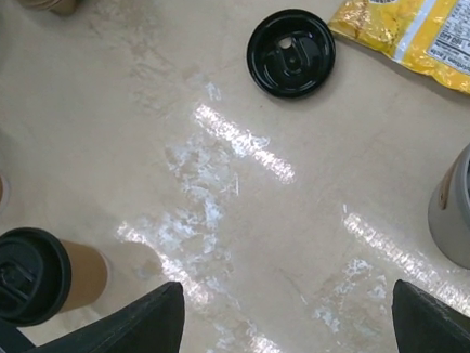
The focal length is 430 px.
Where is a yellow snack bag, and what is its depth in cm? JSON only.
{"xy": [452, 27], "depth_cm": 39.4}
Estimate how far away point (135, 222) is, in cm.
46.3
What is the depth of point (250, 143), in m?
0.448
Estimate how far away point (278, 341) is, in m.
0.426
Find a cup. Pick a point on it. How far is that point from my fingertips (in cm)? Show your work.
Where the fingertips would meet: at (287, 290), depth ~ 14.9 cm
Cup: at (36, 275), depth ~ 36.1 cm
Ahead = object depth - fingertip depth = 36.1 - 14.9 = 21.2 cm
Right of the fingertips ~ -21.6 cm
Down from the fingertips ~ 1.3 cm
Straight-line distance = sqrt(ahead**2 + right**2 + down**2) = sqrt(21.2**2 + (-21.6)**2 + 1.3**2) = 30.3 cm
